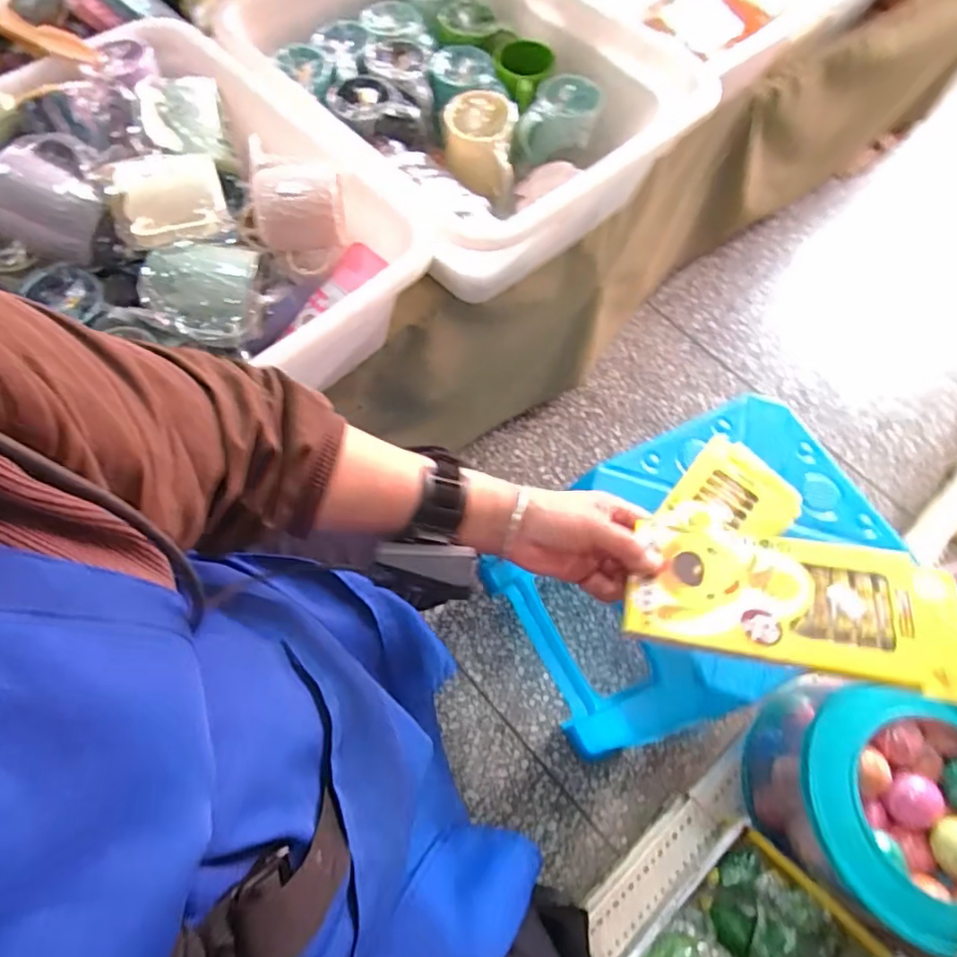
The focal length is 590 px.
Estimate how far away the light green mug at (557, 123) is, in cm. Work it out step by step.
Edge pixels: (557, 74), (557, 160)
Real span ≈ 11.4 cm
Span in pixels = 160 − 74 = 86 px
Distance from the camera = focal length × real span ÷ span in pixels = 590 × 11.4 ÷ 86 = 78.2 cm
